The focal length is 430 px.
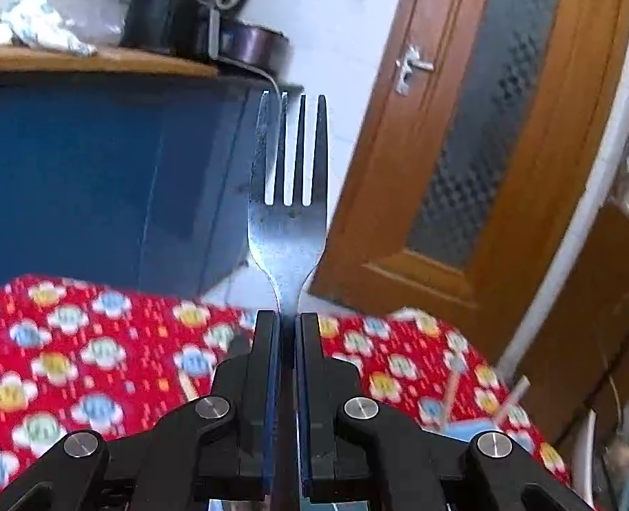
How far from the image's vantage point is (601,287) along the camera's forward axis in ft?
3.646

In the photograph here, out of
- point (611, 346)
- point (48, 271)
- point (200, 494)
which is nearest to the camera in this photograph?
point (200, 494)

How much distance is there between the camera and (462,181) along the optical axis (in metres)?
1.457

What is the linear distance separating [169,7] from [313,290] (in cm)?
118.6

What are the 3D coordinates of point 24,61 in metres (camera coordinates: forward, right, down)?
(0.417, -0.378, -0.245)

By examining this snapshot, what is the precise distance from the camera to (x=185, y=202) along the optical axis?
1095 mm

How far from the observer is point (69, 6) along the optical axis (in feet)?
2.988

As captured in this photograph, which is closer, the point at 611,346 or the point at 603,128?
the point at 611,346

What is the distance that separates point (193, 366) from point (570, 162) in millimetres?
1461

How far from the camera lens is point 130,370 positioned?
1.130 feet

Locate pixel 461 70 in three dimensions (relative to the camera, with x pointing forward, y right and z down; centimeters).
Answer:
(131.3, 52.1, -62.7)

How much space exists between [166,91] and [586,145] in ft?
4.534

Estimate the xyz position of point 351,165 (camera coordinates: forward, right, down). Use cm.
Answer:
(153.0, 13.7, -32.6)

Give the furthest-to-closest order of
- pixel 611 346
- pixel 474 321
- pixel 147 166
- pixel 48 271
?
pixel 474 321 > pixel 611 346 > pixel 147 166 > pixel 48 271

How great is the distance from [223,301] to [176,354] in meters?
1.183

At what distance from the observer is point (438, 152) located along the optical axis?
1.437 meters

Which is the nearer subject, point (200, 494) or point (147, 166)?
point (200, 494)

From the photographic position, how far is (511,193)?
141.8 centimetres

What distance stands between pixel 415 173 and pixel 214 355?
1238mm

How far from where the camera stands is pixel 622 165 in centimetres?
110.6

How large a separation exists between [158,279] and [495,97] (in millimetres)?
1247

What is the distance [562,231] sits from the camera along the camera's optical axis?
4.578 feet

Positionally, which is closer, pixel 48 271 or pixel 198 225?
pixel 48 271
